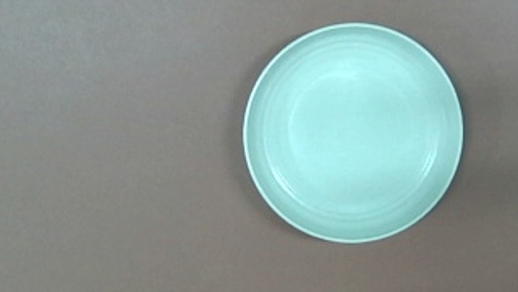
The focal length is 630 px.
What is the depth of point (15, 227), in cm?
55.0
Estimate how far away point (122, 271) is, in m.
0.556
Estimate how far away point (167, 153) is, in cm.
54.1
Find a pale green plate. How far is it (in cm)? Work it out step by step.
Position in the image: (353, 122)
Endpoints: (353, 23), (353, 242)
Size in the image = 242 − 23 = 219 px
True size ≈ 18.3 cm
Depth = focal length × true size ÷ size in the image = 630 × 18.3 ÷ 219 = 52.6 cm
